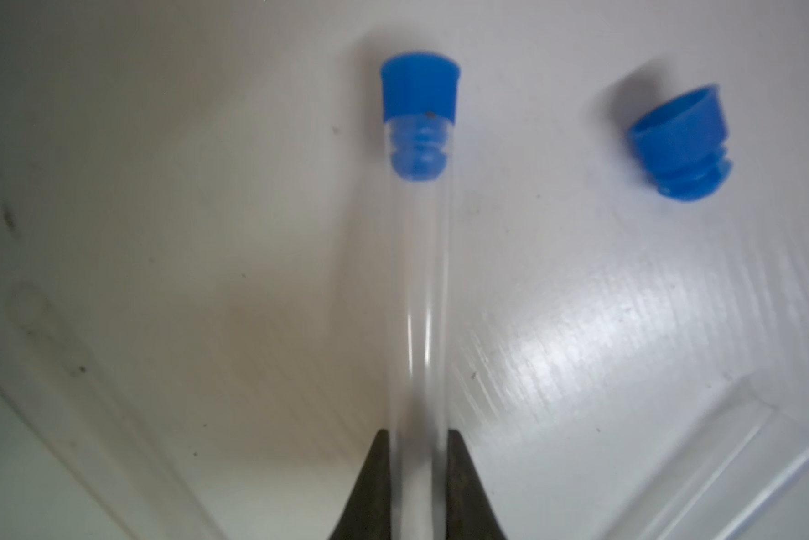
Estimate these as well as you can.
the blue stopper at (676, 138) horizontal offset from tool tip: Right 5.4 cm
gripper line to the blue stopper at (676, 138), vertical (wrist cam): Up 8.3 cm
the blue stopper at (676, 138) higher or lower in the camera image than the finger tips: Higher
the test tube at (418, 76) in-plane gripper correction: Left 0.0 cm and up 9.4 cm
